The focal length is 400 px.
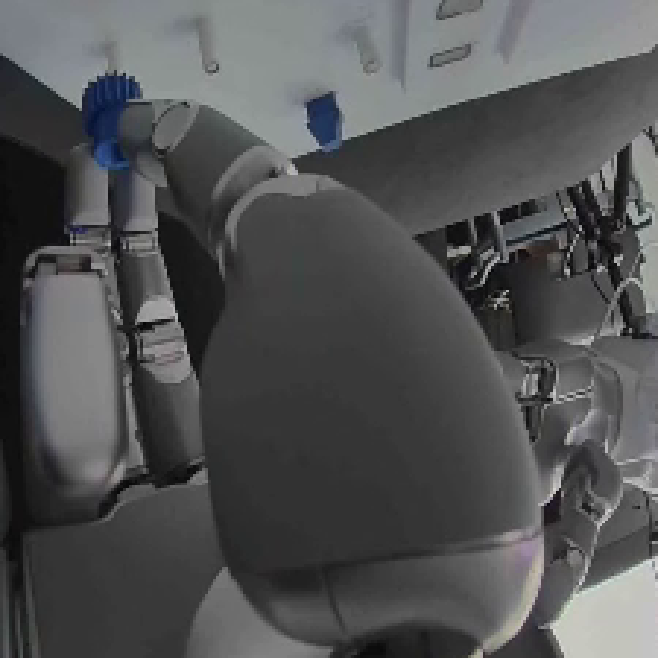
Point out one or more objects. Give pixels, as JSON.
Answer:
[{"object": "small blue toothed gear", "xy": [106, 103]}]

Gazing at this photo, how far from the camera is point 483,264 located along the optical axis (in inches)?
61.45

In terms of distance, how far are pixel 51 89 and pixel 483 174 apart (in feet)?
1.44

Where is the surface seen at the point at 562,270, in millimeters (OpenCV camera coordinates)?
(958, -153, 1501)

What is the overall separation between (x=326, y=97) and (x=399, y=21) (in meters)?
0.06

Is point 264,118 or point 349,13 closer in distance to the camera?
point 349,13

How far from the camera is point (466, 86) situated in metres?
0.23

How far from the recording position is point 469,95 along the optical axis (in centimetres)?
24.2

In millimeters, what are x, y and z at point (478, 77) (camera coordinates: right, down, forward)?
(98, -117, 220)

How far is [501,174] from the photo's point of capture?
0.46 metres

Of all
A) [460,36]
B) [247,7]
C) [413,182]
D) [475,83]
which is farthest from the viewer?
[413,182]

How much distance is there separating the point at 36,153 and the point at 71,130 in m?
0.03

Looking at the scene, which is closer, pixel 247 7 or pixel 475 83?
pixel 247 7

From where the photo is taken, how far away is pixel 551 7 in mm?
161

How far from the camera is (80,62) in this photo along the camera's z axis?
0.404 ft

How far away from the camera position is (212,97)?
180 mm

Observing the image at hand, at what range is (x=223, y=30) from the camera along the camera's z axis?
0.14m

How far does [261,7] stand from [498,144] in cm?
30.8
